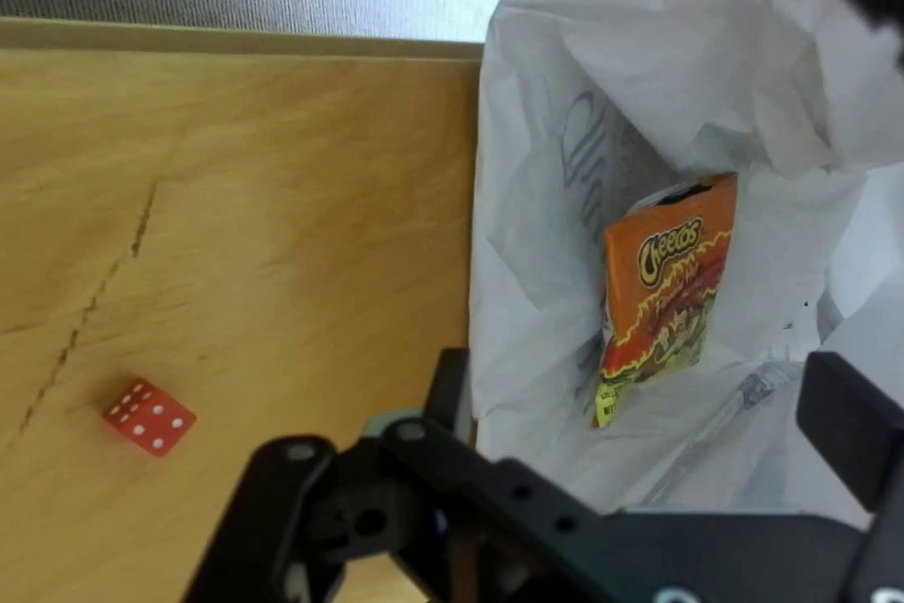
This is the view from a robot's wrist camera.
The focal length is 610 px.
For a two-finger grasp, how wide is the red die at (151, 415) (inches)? 0.8
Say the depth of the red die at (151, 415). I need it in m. 0.171
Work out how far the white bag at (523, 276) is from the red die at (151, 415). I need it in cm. 16.4
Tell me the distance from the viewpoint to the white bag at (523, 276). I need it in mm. 289
